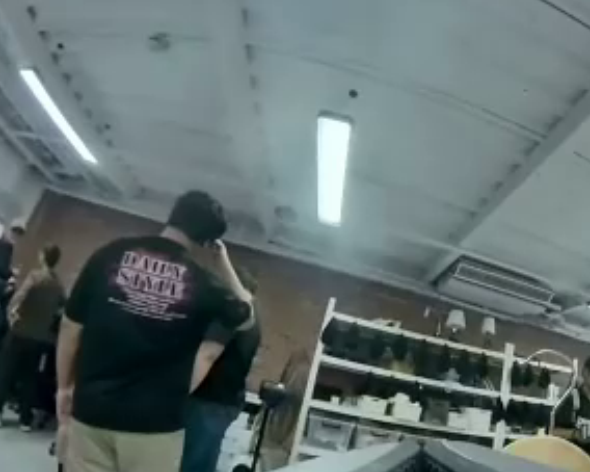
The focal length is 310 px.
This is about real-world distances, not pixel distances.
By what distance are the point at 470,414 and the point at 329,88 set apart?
3.05 meters

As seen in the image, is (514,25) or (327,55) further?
(327,55)

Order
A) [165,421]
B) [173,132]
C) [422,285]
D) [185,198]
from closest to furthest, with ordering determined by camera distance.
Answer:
1. [165,421]
2. [185,198]
3. [173,132]
4. [422,285]

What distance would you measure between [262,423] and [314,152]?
7.047ft

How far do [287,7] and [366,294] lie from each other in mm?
2890

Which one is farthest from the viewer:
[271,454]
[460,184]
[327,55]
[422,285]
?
[422,285]

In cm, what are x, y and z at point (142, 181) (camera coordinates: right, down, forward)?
(-196.7, -70.3, 423.1)

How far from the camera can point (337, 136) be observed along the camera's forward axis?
1815mm

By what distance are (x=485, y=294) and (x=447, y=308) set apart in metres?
0.52

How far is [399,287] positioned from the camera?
358.9cm

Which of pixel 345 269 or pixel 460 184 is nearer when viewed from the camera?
pixel 460 184

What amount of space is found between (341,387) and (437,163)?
234.0 cm

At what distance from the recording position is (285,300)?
11.931ft

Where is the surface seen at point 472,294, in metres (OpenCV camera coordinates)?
(2.008, 0.648, 3.169)

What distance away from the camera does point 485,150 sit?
6.090 feet

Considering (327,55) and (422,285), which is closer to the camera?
(327,55)

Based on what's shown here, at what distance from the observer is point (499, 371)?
254.3 cm

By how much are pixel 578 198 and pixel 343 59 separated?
6.426 ft

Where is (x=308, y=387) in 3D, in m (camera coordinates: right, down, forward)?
(0.057, 1.336, 2.660)

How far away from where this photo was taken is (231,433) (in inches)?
104.18

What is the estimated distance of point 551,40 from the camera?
1094mm

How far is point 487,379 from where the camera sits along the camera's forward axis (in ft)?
8.29

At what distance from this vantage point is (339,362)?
8.983 feet
